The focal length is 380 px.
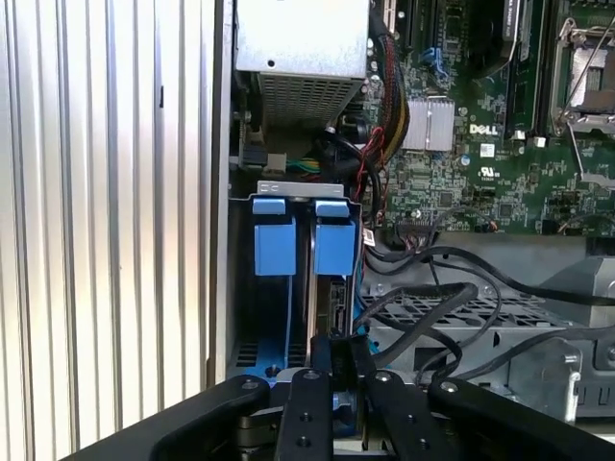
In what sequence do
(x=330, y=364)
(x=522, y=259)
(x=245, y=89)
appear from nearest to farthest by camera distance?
(x=330, y=364) < (x=245, y=89) < (x=522, y=259)

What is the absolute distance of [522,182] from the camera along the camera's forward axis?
1.151 feet

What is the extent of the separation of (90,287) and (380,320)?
0.244 m

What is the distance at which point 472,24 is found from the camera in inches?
12.23

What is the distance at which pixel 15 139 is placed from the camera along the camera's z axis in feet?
1.008

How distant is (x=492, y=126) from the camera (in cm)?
34.1

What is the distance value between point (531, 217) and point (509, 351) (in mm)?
152

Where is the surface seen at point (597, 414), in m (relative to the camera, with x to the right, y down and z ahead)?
(0.221, 0.136, 0.286)

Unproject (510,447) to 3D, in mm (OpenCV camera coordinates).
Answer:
(45, 47, 84)

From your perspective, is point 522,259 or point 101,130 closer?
point 101,130

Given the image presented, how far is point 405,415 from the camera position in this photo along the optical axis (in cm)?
8.8

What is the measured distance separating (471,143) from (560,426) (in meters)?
0.301

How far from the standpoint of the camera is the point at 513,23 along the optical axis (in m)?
0.265

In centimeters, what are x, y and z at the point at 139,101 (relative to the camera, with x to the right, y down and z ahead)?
(-14.1, -11.4, 32.0)

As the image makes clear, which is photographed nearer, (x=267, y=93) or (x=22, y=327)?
(x=267, y=93)

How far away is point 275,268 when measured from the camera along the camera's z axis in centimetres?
19.4

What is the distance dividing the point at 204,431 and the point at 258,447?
1.7cm

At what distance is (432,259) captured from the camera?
34.0cm

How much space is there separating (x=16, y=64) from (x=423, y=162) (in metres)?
0.346

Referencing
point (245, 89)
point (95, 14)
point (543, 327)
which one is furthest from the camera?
point (95, 14)

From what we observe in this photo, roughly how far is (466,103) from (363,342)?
0.275 meters

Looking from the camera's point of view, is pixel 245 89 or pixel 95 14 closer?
pixel 245 89

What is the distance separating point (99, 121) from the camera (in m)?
0.316
